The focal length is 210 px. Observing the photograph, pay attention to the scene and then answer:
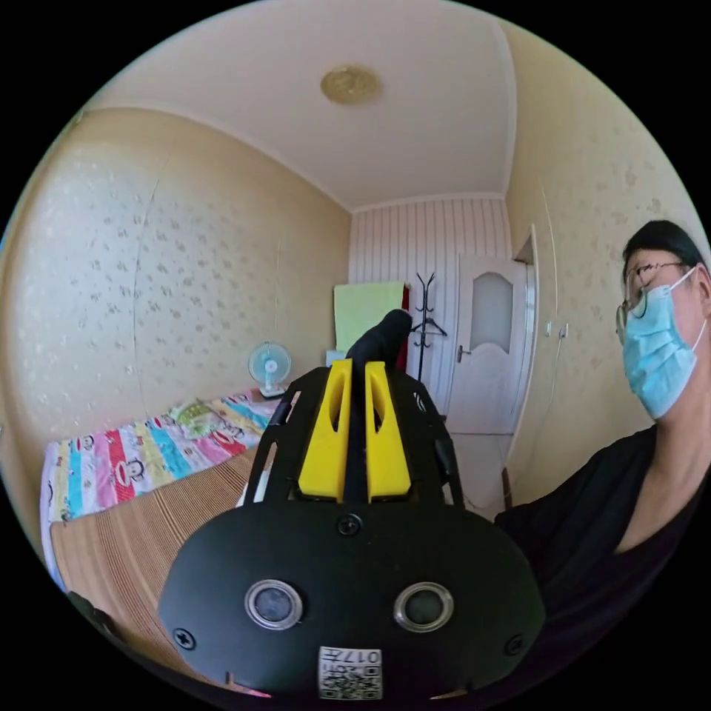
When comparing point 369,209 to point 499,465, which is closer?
point 499,465

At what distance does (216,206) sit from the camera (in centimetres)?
117.6

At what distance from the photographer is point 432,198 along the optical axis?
2052 millimetres

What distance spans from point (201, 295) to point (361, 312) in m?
1.669

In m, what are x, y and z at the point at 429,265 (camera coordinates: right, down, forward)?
(0.821, -1.137, 2.224)

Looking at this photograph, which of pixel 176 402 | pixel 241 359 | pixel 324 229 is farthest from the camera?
pixel 324 229

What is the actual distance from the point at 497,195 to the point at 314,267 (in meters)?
2.376

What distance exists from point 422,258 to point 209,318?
90.16 inches

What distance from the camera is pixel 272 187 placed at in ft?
5.071

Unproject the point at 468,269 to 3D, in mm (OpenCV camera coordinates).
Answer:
(1188, -1019, 1978)

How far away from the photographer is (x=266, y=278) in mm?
1730

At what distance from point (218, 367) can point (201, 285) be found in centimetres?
65.4

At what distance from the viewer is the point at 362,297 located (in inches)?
93.60

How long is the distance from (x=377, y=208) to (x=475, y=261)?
1505 millimetres

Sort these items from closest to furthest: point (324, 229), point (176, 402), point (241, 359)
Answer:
point (176, 402), point (241, 359), point (324, 229)

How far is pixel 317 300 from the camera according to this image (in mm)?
2345

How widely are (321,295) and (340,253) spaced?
2.264 feet

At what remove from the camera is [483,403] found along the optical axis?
86.70 inches

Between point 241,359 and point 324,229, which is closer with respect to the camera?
point 241,359

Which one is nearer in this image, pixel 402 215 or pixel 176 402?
pixel 176 402

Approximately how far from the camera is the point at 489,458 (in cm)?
188.6

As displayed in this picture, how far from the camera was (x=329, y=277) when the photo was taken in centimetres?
247.3

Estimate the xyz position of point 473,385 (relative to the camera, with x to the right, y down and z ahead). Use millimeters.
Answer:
(1315, 268, 2202)
